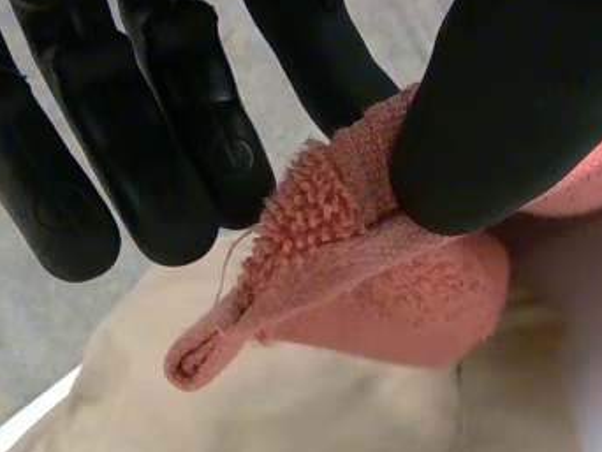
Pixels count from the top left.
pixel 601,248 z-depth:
281 mm
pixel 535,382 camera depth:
238 mm
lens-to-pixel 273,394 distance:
291 mm
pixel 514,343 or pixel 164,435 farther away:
pixel 164,435
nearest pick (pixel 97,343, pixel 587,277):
pixel 587,277
